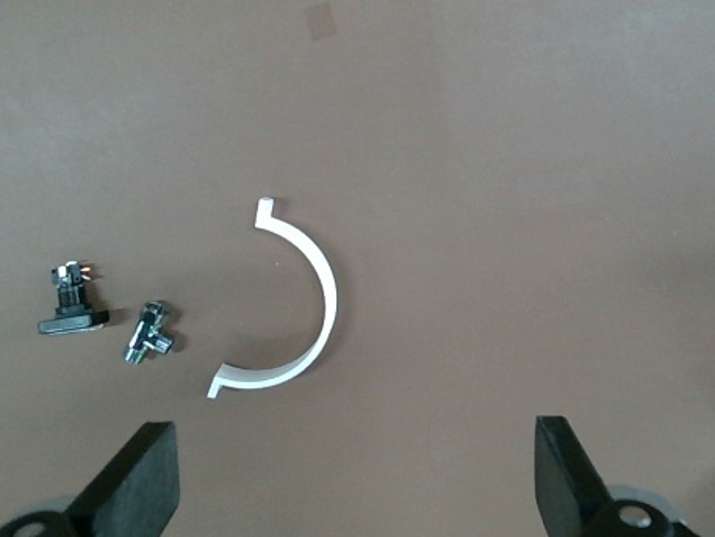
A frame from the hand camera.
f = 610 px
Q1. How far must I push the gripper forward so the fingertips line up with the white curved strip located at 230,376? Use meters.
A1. 0.391m

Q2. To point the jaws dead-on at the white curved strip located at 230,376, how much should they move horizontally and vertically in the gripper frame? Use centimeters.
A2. left by 14.6cm; down by 13.4cm

